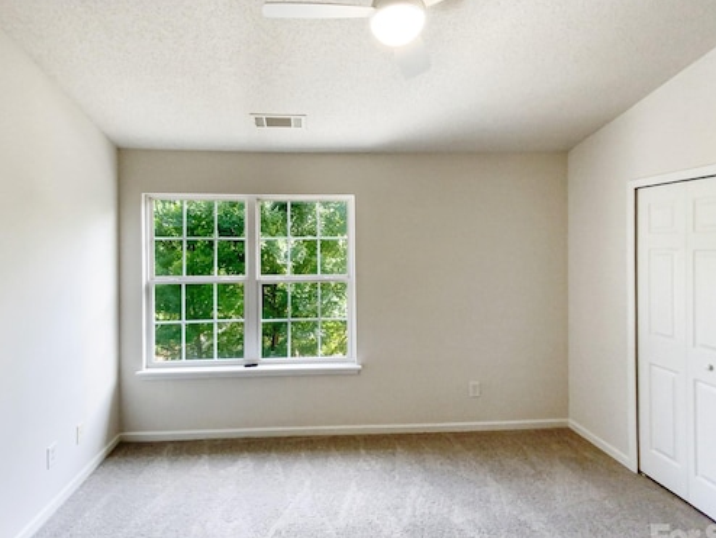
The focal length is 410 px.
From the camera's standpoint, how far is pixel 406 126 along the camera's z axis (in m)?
2.95

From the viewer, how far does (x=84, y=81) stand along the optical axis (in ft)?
7.37

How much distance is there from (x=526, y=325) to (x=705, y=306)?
1241 mm

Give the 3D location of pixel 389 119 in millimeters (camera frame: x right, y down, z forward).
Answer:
(209, -1039, 2835)

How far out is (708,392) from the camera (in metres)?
2.39

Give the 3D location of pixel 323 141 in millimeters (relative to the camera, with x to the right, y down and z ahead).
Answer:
(-267, -974, 3086)

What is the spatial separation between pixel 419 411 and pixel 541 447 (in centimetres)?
91

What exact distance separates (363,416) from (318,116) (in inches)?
91.6

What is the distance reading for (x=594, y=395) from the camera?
3.22 meters

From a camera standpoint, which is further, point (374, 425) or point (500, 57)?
point (374, 425)

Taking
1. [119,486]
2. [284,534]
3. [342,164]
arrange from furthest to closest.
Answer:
1. [342,164]
2. [119,486]
3. [284,534]

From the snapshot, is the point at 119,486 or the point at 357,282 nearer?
the point at 119,486

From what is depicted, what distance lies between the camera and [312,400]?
10.8 feet

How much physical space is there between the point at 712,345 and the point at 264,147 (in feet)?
10.2

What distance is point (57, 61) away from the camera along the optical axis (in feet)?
6.80

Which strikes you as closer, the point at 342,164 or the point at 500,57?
the point at 500,57

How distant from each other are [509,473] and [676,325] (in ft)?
4.50

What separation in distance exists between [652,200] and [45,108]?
366 cm

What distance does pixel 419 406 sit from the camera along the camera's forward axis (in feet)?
11.2

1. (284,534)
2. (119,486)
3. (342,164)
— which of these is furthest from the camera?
(342,164)

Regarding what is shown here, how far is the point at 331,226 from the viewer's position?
343 centimetres

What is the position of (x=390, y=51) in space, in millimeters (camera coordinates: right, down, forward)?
(169, -1165, 2179)

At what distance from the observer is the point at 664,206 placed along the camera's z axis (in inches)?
103
